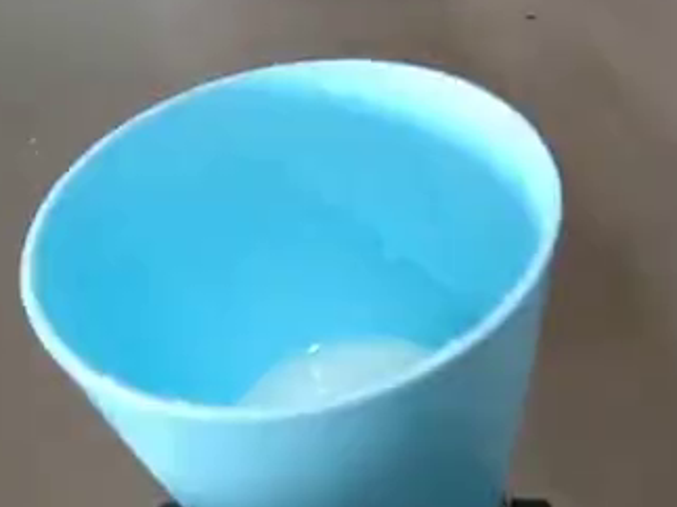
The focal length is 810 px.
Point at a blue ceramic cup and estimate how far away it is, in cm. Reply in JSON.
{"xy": [298, 342], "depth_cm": 17.2}
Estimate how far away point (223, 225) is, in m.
0.147
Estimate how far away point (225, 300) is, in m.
0.156
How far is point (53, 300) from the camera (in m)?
0.110
